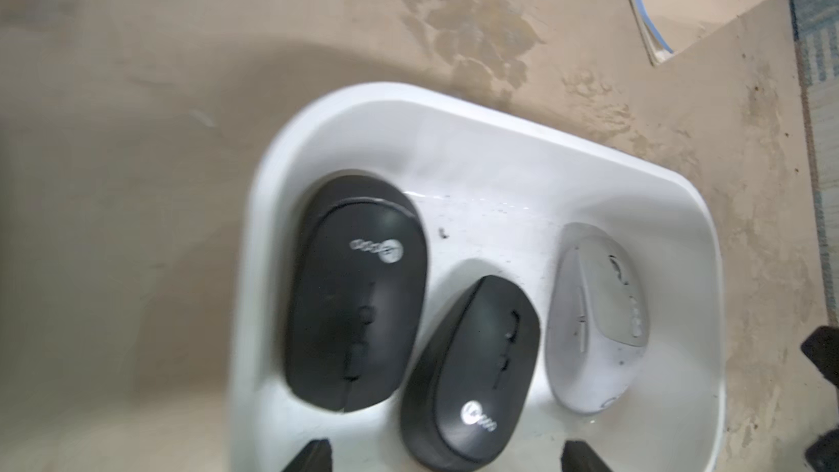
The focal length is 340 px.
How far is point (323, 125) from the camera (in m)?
0.11
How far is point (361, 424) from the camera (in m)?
0.16
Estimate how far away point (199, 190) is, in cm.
13.9
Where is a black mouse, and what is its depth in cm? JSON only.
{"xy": [362, 256], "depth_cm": 13.4}
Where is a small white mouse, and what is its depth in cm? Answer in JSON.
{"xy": [596, 334], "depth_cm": 19.2}
